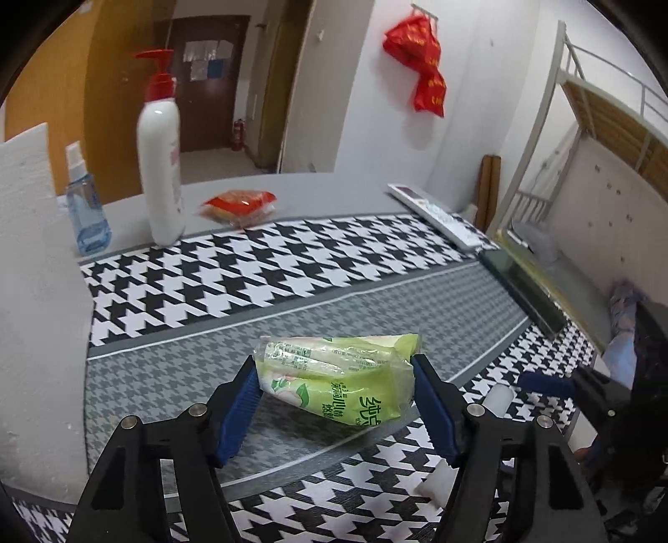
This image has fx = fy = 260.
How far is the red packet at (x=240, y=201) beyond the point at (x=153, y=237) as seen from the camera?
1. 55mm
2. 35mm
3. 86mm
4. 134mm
1
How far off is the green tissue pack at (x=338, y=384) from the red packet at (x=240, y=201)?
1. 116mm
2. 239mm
2
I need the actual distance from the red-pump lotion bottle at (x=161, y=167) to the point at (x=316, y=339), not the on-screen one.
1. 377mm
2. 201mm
2
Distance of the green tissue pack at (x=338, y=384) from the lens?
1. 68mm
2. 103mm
2
